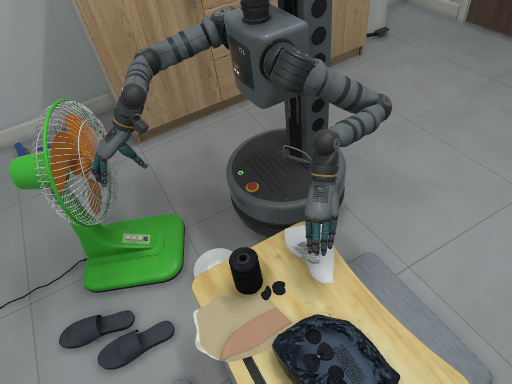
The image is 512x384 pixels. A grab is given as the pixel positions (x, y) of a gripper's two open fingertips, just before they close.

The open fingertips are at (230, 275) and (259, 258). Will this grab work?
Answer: Yes

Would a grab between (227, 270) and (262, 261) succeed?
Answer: Yes

